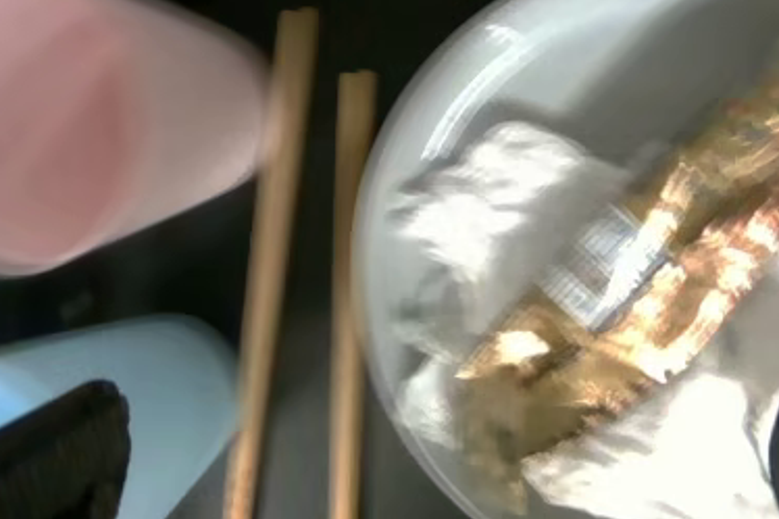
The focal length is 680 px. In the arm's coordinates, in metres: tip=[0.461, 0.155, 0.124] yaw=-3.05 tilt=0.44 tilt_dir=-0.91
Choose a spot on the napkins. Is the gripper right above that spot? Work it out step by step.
Napkins: at (473, 249)
Spot straight below the gripper: (543, 262)
Error right in the picture ≈ -0.023 m
Error up in the picture ≈ 0.002 m
Picture right, in the arm's axes = (cos(yaw), sin(yaw)) = (cos(-3.05), sin(-3.05)) = (-0.996, -0.091)
Picture up, in the arm's axes = (-sin(yaw), cos(yaw)) = (0.091, -0.996)
Move = error right × picture right + error up × picture up = -0.023 × (-0.996, -0.091) + 0.002 × (0.091, -0.996) = (0.023, 0.000) m
New position = tip + move = (0.461, 0.155) + (0.023, 0.000) = (0.484, 0.155) m
Distance to move = √(0.023² + 0.000²) = 0.023 m
Lined up (within 0.02 m)? 0.023 ≥ 0.02, so no
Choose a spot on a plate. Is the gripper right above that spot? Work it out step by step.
Plate: at (661, 28)
Spot straight below the gripper: (543, 262)
Error right in the picture ≈ 0.034 m
Error up in the picture ≈ 0.071 m
Picture right, in the arm's axes = (cos(yaw), sin(yaw)) = (cos(-3.05), sin(-3.05)) = (-0.996, -0.091)
Picture up, in the arm's axes = (-sin(yaw), cos(yaw)) = (0.091, -0.996)
Move = error right × picture right + error up × picture up = 0.034 × (-0.996, -0.091) + 0.071 × (0.091, -0.996) = (-0.027, -0.074) m
New position = tip + move = (0.461, 0.155) + (-0.027, -0.074) = (0.434, 0.081) m
Distance to move = √((-0.027)² + (-0.074)²) = 0.079 m
Lined up (within 0.02 m)? 0.079 ≥ 0.02, so no
